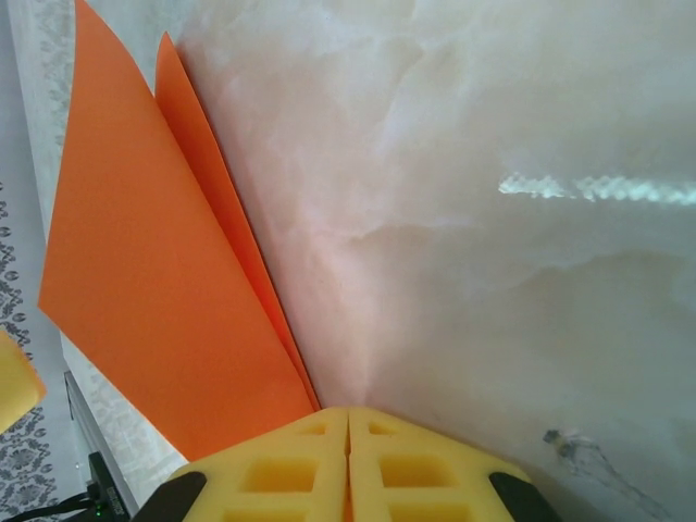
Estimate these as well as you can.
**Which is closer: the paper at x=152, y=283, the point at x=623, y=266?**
The point at x=623, y=266.

